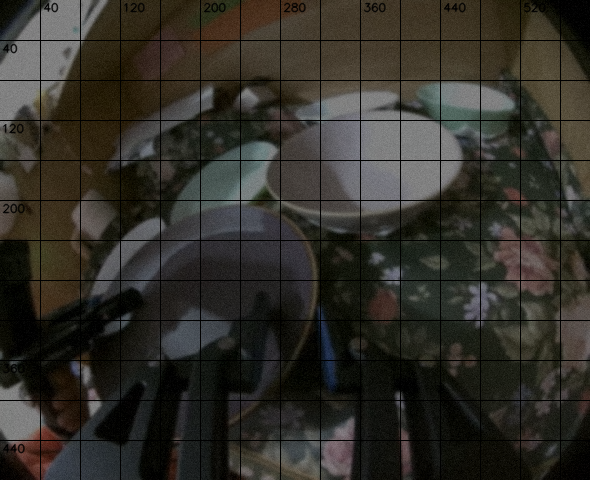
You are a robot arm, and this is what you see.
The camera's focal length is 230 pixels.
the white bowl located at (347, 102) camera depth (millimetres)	301
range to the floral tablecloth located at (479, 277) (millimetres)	104
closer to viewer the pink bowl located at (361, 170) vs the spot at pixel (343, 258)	spot at pixel (343, 258)
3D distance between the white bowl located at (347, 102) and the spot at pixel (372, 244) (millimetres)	268
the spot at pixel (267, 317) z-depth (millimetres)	101
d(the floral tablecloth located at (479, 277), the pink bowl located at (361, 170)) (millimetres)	149
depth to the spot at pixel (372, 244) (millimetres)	160
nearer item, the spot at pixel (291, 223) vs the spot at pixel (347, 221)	spot at pixel (347, 221)
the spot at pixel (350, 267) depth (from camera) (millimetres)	156
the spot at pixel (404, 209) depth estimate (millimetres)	105
